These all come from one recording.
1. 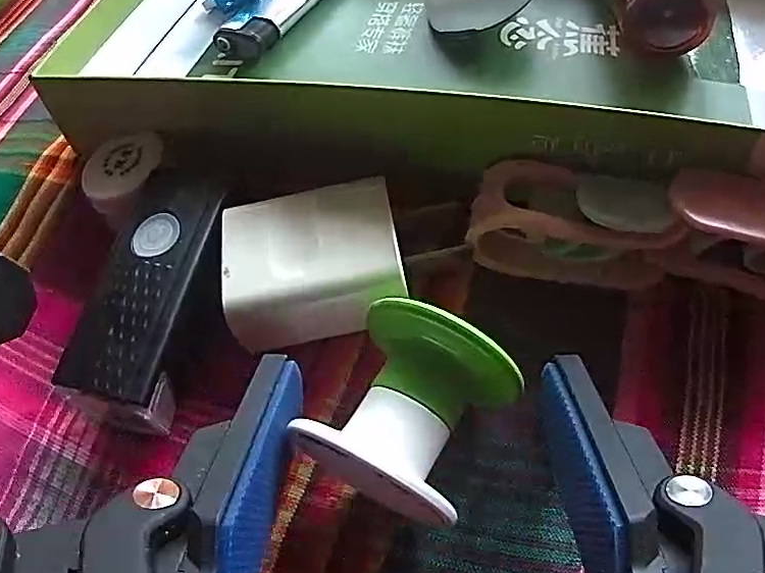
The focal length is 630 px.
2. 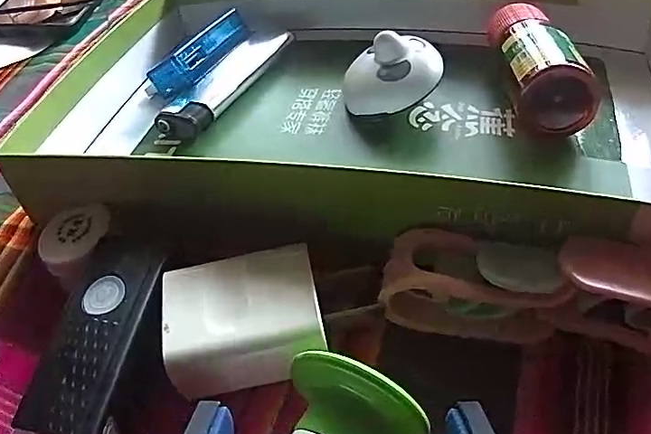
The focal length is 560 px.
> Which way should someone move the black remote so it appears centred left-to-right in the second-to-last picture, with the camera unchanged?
Right
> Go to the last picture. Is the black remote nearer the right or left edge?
Left
